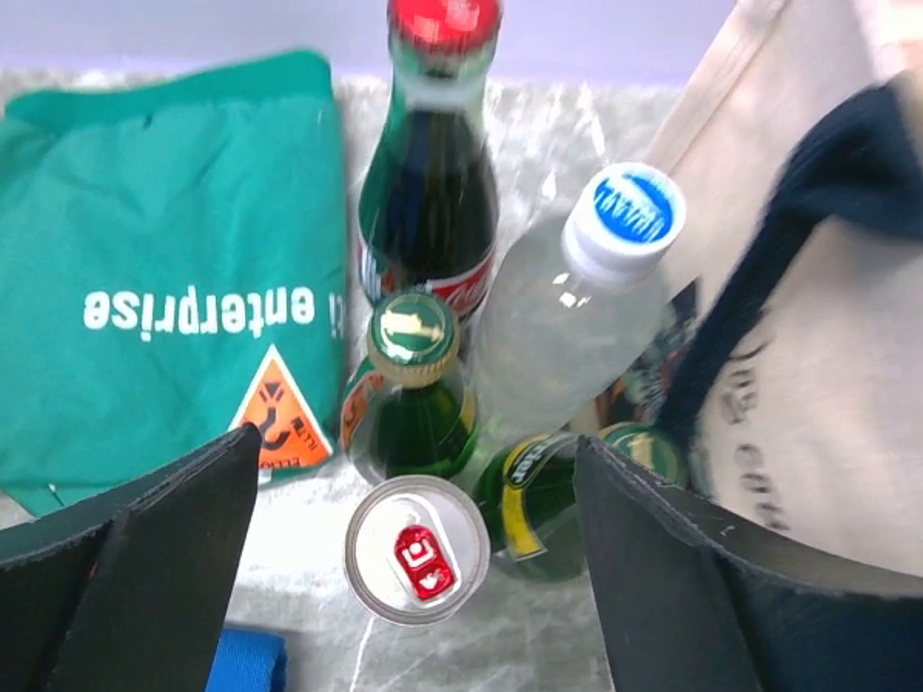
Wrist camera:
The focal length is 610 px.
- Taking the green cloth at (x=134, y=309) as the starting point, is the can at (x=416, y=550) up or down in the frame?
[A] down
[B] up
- A
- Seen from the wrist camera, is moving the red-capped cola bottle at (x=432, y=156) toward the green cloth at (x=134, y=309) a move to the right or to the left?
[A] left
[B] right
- A
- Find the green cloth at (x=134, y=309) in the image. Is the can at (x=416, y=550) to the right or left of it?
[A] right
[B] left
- A
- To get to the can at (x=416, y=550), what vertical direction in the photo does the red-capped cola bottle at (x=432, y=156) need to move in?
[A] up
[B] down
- B
